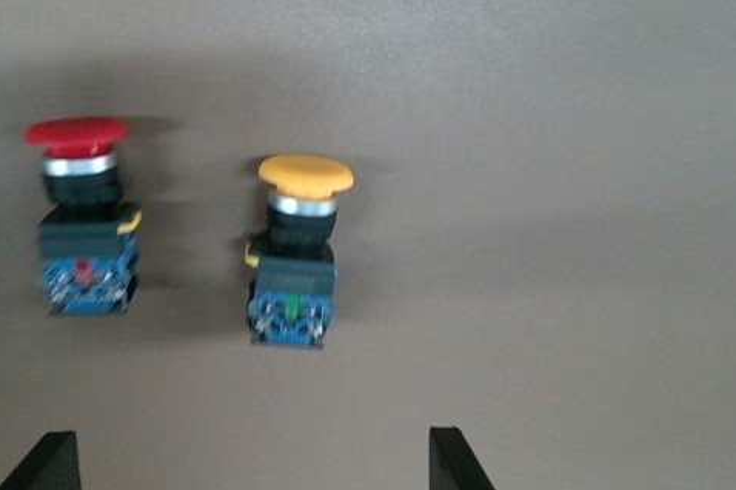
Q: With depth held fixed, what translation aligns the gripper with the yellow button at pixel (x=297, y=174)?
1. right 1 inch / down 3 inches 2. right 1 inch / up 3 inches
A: 2. right 1 inch / up 3 inches
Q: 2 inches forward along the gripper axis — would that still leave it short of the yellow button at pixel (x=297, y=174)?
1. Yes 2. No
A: 1. Yes
